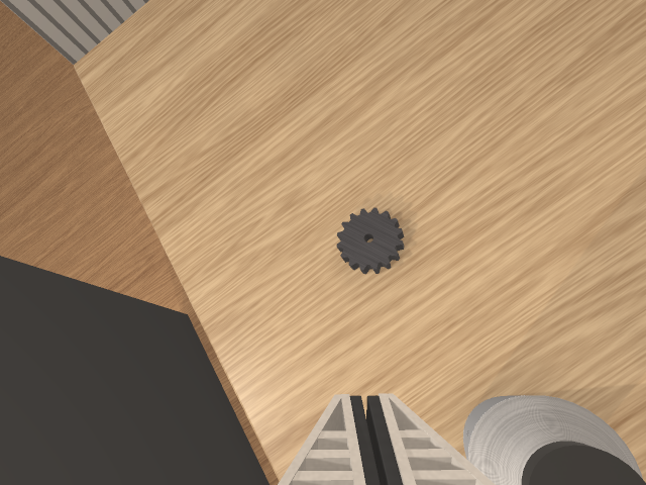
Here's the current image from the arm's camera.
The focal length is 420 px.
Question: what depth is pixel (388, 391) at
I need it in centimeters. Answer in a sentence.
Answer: The distance between the lens and pixel (388, 391) is 29.5 cm.

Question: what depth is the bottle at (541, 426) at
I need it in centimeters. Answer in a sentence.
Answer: The distance between the lens and the bottle at (541, 426) is 15.0 cm.

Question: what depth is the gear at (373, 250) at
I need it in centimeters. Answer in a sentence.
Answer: The distance between the lens and the gear at (373, 250) is 31.9 cm.

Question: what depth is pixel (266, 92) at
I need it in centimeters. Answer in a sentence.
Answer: The distance between the lens and pixel (266, 92) is 41.9 cm.

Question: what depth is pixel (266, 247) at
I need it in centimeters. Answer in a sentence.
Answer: The distance between the lens and pixel (266, 247) is 36.0 cm.

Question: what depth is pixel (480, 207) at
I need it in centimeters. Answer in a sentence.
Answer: The distance between the lens and pixel (480, 207) is 32.1 cm.

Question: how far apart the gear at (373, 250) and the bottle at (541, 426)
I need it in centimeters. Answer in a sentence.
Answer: The real-world distance between the gear at (373, 250) and the bottle at (541, 426) is approximately 18.3 cm.

